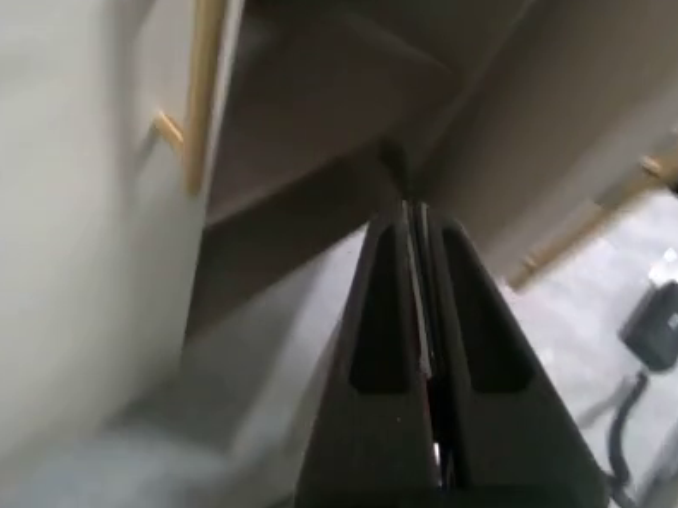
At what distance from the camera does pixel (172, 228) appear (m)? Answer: 0.389 m
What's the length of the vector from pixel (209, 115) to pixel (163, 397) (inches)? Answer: 23.2 in
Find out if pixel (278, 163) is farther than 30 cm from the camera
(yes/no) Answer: yes
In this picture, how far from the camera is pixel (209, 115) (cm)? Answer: 25.9 cm
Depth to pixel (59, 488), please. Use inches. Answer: 26.7 in
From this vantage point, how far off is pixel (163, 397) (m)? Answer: 0.760 m
